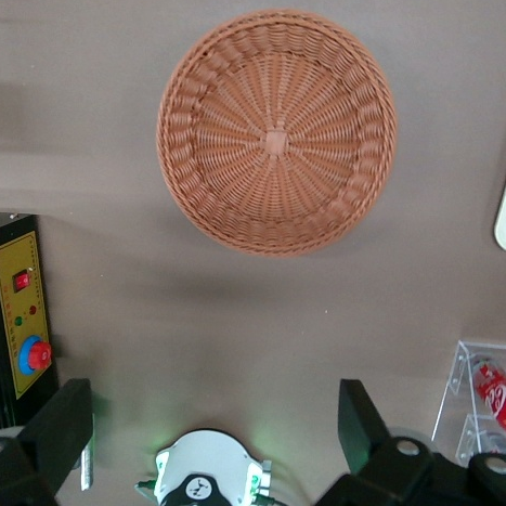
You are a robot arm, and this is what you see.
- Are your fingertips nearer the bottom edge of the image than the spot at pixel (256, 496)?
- No
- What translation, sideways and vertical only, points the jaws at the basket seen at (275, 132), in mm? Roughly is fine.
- Right 48 mm, up 141 mm
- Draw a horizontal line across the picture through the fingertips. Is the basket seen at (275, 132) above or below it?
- Above
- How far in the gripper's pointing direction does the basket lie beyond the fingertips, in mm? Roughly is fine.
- 414 mm
